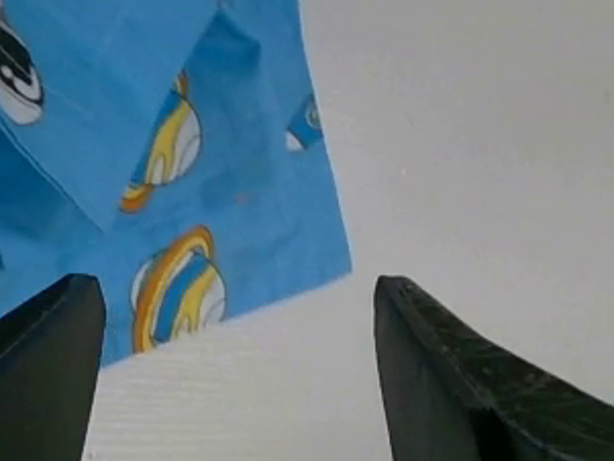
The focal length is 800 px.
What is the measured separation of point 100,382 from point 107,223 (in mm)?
73

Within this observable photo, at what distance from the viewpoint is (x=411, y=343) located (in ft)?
0.376

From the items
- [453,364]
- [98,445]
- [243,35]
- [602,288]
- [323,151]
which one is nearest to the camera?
[453,364]

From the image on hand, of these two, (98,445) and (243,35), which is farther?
(243,35)

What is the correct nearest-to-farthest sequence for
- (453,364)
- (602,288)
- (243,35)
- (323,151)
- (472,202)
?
1. (453,364)
2. (243,35)
3. (323,151)
4. (472,202)
5. (602,288)

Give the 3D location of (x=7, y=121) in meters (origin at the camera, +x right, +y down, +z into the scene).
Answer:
(-0.076, -0.028, 0.197)

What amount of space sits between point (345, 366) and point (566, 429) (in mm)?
274

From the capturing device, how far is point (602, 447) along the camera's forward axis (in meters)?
0.071

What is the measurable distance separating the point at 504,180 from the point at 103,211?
9.16 inches

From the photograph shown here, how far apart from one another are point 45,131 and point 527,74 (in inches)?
11.01

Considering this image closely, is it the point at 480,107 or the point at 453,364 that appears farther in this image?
the point at 480,107

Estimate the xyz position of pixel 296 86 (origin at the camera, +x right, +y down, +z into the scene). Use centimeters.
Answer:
(-0.5, -6.0, 33.3)

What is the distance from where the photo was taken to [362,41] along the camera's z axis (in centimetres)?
35.7

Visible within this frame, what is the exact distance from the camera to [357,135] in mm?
355

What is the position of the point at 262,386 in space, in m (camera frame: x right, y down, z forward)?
(-0.019, 0.063, 0.326)

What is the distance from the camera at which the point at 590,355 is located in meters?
0.444

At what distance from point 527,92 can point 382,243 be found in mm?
125

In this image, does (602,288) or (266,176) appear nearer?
(266,176)

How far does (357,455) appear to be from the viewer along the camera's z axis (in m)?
0.354

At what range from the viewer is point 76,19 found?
236 mm

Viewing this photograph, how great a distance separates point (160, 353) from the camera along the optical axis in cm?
30.1

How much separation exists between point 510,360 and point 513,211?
32.0cm

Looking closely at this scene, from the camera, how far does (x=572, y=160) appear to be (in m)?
0.437
